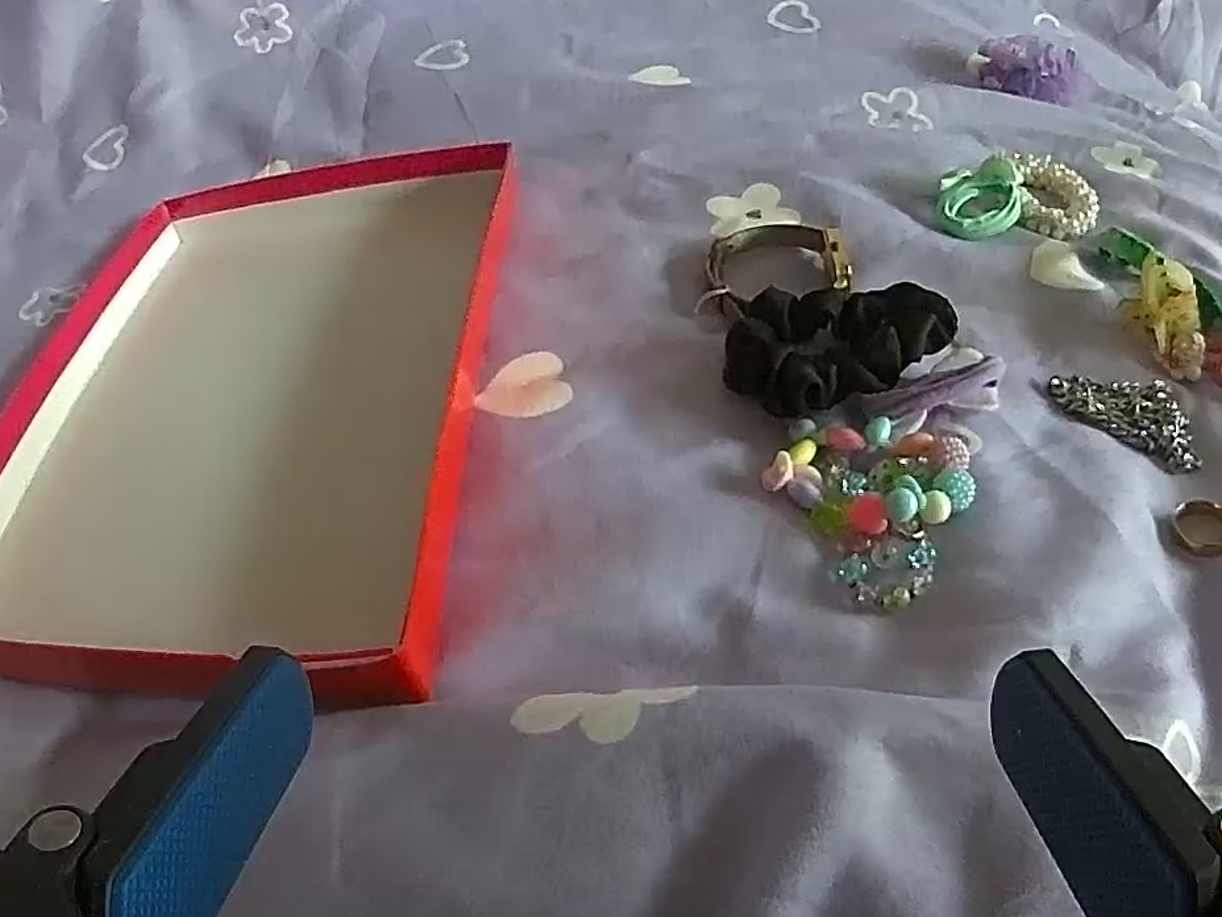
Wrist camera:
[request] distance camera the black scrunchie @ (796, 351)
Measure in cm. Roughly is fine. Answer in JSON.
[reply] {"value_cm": 27}
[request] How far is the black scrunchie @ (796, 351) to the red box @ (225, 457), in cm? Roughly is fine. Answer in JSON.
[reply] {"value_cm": 22}
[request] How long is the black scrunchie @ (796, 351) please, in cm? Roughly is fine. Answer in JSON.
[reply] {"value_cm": 8}
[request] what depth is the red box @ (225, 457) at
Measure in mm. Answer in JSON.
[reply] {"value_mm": 281}
